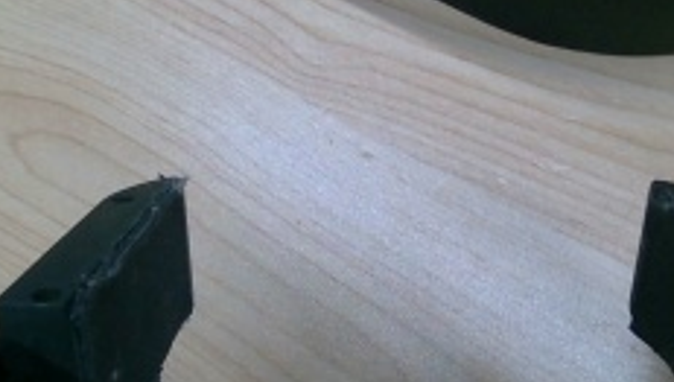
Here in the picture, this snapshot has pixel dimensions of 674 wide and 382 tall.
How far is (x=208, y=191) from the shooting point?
0.472 ft

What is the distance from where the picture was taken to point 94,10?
167mm

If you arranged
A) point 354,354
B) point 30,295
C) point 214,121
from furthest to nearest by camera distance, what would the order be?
point 214,121
point 354,354
point 30,295

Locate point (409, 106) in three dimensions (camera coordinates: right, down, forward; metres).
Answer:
(0.018, -0.021, 0.156)

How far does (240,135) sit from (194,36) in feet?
0.11

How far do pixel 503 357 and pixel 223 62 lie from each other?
3.80 inches

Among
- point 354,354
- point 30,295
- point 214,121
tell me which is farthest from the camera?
point 214,121

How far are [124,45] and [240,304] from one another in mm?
75

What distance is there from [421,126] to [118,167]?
0.07 m

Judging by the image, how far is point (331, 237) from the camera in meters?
0.14

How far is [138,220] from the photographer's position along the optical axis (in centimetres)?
8.1

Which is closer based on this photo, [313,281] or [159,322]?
[159,322]

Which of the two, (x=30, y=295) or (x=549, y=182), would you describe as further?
(x=549, y=182)

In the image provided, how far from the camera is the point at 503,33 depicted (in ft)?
0.55

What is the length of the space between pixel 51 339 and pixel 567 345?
0.10 metres

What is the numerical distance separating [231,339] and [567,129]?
0.09 m

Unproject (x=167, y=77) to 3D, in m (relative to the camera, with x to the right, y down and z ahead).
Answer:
(-0.041, -0.028, 0.158)

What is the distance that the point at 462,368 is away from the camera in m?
0.13

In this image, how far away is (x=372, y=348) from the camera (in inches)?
5.06

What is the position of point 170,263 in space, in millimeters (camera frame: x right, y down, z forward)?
(-23, 10, 89)

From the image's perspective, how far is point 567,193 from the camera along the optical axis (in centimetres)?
14.6

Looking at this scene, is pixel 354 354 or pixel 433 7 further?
pixel 433 7

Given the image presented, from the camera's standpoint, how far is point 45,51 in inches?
6.33
